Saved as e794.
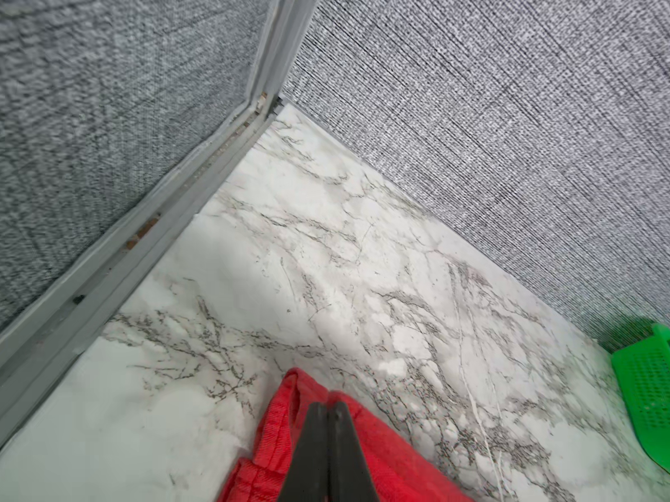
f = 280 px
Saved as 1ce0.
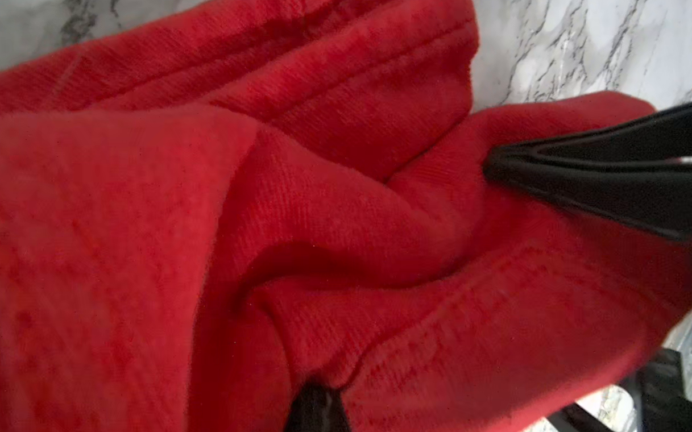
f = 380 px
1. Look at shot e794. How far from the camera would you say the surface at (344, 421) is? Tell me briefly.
Roughly 8 cm.
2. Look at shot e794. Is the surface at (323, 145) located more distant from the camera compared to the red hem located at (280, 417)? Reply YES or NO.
YES
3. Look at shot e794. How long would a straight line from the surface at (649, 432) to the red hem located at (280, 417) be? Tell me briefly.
Approximately 69 cm.
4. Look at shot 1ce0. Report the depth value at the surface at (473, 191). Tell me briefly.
Around 12 cm.
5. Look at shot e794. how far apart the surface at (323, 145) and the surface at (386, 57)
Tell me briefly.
Best guess: 14 cm.
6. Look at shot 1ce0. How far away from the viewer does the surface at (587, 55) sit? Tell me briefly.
20 cm.
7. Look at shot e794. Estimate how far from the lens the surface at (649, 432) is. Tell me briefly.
About 51 cm from the camera.
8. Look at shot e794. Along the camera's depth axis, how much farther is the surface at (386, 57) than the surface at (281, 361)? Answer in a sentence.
The gap is 17 cm.
